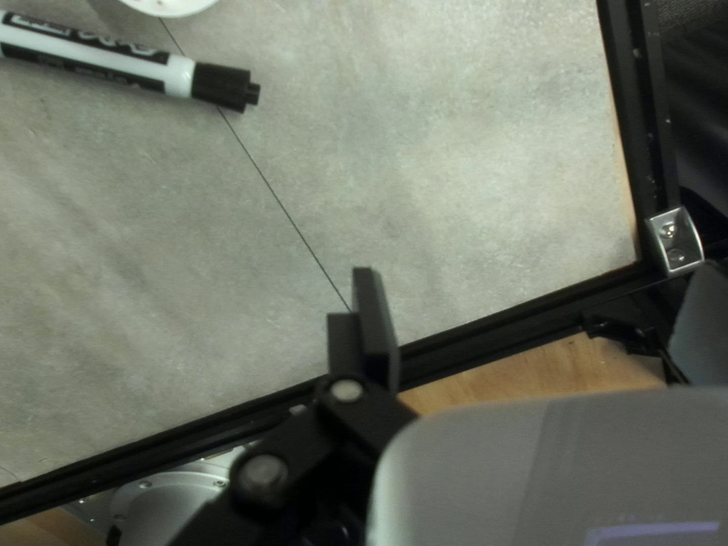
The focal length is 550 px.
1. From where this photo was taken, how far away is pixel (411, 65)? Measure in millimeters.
Measured from the camera, pixel (411, 65) is 235mm away.
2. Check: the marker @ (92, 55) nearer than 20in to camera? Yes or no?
yes
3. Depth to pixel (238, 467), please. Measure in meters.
The range from the camera to pixel (238, 467) is 0.094m.
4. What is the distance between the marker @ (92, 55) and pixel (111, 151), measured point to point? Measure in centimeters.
The 3D distance between the marker @ (92, 55) and pixel (111, 151) comes to 4.8cm.
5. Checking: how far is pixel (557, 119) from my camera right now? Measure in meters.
From the viewpoint of this photo, pixel (557, 119) is 0.256m away.
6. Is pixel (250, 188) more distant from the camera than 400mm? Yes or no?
no
